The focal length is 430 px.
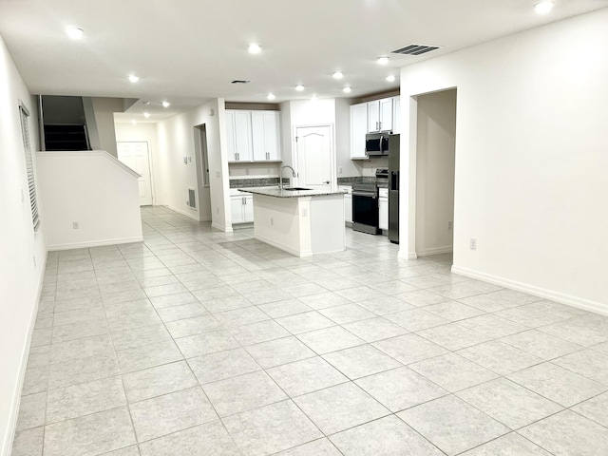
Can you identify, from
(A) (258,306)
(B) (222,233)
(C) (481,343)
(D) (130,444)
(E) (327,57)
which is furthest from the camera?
(B) (222,233)

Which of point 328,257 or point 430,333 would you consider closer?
point 430,333

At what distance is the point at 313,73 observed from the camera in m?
5.85

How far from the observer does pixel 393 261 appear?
5.68 meters

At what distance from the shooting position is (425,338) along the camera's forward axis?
3.27 metres

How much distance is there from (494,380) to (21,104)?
550cm

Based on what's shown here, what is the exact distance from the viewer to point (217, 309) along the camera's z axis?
407 centimetres

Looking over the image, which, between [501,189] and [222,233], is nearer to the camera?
[501,189]

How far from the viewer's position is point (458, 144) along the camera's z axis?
487 centimetres

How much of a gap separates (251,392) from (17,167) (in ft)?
10.3

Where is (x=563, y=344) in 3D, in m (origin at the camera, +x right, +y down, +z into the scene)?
(1.86, 0.83, 3.10)

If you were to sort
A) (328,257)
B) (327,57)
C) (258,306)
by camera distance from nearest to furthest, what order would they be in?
(258,306), (327,57), (328,257)

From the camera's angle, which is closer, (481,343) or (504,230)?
(481,343)

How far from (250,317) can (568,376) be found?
240cm

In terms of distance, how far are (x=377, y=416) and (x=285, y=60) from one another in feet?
13.2

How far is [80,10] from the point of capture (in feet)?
10.5

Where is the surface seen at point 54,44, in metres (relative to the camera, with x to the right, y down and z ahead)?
(-2.31, -1.70, 4.02)

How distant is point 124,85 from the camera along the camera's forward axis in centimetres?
616

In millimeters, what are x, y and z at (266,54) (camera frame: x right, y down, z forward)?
(-406, -1875, 4688)

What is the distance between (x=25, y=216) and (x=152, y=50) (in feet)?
6.64

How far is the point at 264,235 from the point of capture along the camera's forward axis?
7.25m

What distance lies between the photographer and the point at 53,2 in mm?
3006

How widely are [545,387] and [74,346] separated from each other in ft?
10.8
